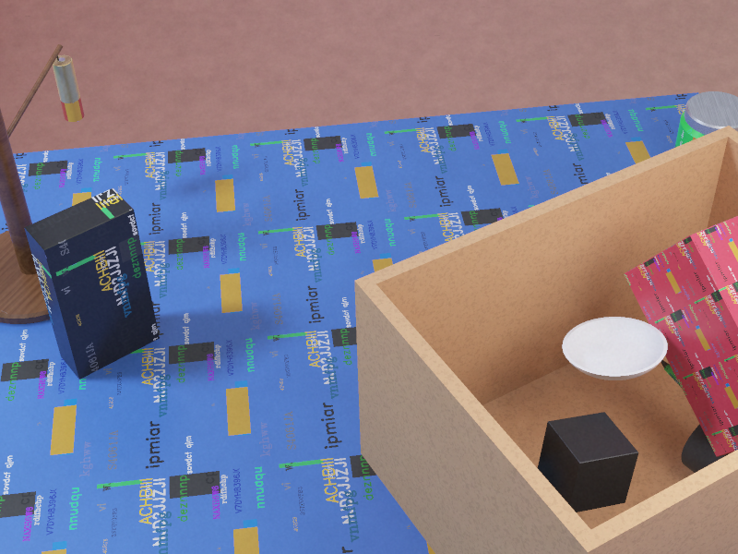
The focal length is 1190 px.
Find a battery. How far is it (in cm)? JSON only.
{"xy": [68, 89], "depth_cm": 123.4}
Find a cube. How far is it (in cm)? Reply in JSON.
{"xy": [588, 461], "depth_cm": 91.0}
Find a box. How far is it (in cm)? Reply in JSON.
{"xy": [94, 282], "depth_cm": 112.0}
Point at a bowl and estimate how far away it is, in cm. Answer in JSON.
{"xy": [614, 347], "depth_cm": 102.8}
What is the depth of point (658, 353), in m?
1.001
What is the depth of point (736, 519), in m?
0.864
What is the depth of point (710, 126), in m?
1.300
